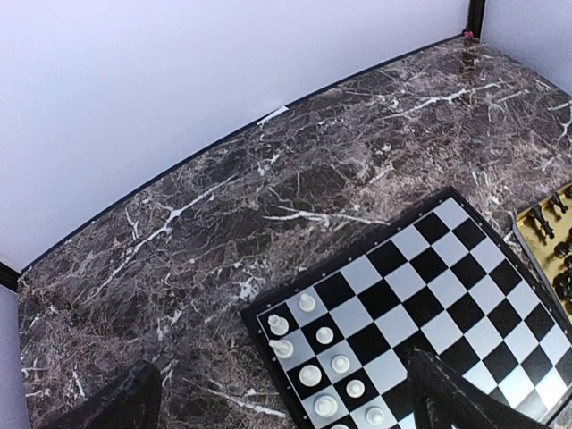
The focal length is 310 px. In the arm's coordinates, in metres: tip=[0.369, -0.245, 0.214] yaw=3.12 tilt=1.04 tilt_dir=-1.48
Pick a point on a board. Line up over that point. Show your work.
Board: pixel (435, 285)
Where the gripper would land: (322, 393)
Offset right in the image ≈ 0.119 m
Offset up in the image ≈ 0.091 m
Image right, in the arm's axes = (cos(yaw), sin(yaw)) = (cos(3.12), sin(3.12)) = (-1.000, 0.022)
Image up, in the arm's axes = (-sin(yaw), cos(yaw)) = (-0.022, -1.000)
Move = offset right * image right + offset up * image up = 0.119 * (-1.000, 0.022) + 0.091 * (-0.022, -1.000) = (-0.121, -0.088) m
Target = tip + move = (0.369, -0.245) + (-0.121, -0.088) = (0.248, -0.333) m
Distance to move = sqrt((-0.121)^2 + (-0.088)^2) = 0.150 m
Lined up to begin with (within 0.02 m)? 0.150 >= 0.02, so no
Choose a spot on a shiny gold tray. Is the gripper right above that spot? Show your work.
Shiny gold tray: pixel (537, 243)
Where the gripper would land: (322, 393)
Offset right in the image ≈ 0.273 m
Offset up in the image ≈ 0.121 m
Image right, in the arm's axes = (cos(yaw), sin(yaw)) = (cos(3.12), sin(3.12)) = (-1.000, 0.022)
Image up, in the arm's axes = (-sin(yaw), cos(yaw)) = (-0.022, -1.000)
Move = offset right * image right + offset up * image up = 0.273 * (-1.000, 0.022) + 0.121 * (-0.022, -1.000) = (-0.276, -0.115) m
Target = tip + move = (0.369, -0.245) + (-0.276, -0.115) = (0.093, -0.360) m
Distance to move = sqrt((-0.276)^2 + (-0.115)^2) = 0.299 m
Lined up (within 0.02 m)? 0.299 >= 0.02, so no
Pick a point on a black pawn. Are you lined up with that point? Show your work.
Black pawn: pixel (534, 212)
Where the gripper would land: (322, 393)
Offset right in the image ≈ 0.278 m
Offset up in the image ≈ 0.156 m
Image right, in the arm's axes = (cos(yaw), sin(yaw)) = (cos(3.12), sin(3.12)) = (-1.000, 0.022)
Image up, in the arm's axes = (-sin(yaw), cos(yaw)) = (-0.022, -1.000)
Move = offset right * image right + offset up * image up = 0.278 * (-1.000, 0.022) + 0.156 * (-0.022, -1.000) = (-0.281, -0.150) m
Target = tip + move = (0.369, -0.245) + (-0.281, -0.150) = (0.088, -0.395) m
Distance to move = sqrt((-0.281)^2 + (-0.150)^2) = 0.319 m
Lined up (within 0.02 m)? 0.319 >= 0.02, so no
